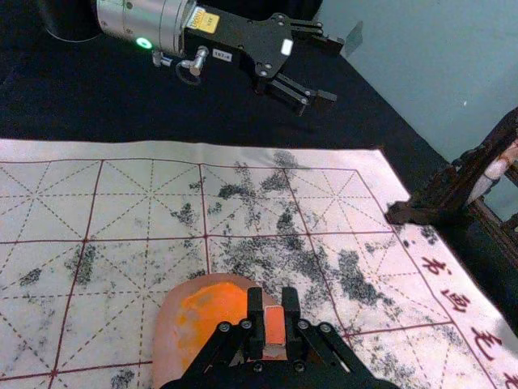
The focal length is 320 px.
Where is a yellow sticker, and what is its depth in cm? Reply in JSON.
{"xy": [202, 20], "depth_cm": 28.6}
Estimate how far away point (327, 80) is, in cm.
60.0
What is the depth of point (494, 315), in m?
0.277
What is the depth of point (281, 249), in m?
0.291
